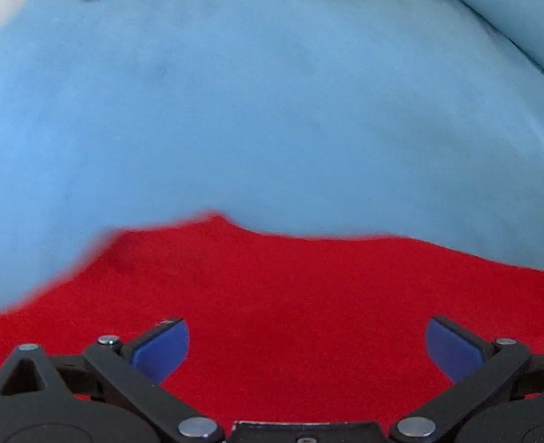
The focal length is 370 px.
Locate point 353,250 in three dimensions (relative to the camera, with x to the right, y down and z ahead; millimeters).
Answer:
(60, 21, 265)

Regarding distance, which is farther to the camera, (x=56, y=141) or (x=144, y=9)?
(x=144, y=9)

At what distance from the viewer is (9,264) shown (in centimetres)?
28.6

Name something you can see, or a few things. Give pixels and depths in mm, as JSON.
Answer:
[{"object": "red cloth", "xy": [301, 289], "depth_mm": 250}, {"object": "bed", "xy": [261, 114], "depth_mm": 376}]

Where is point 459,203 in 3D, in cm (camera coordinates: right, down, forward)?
(16.3, -1.7, 28.9)

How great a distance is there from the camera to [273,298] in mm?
247

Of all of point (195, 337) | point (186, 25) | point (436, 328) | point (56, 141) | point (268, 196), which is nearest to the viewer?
point (436, 328)

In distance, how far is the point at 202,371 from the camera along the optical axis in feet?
0.716

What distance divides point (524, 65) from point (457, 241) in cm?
37.3

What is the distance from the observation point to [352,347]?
222 mm

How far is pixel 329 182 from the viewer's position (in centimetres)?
31.3

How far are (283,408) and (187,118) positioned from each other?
306 millimetres

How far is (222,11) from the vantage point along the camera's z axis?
57.4 centimetres

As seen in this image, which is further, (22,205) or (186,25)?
(186,25)

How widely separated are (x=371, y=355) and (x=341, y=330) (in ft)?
0.086

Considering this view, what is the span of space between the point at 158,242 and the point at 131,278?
3.6cm

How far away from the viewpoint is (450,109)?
36.7 centimetres

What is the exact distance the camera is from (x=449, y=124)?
0.352m
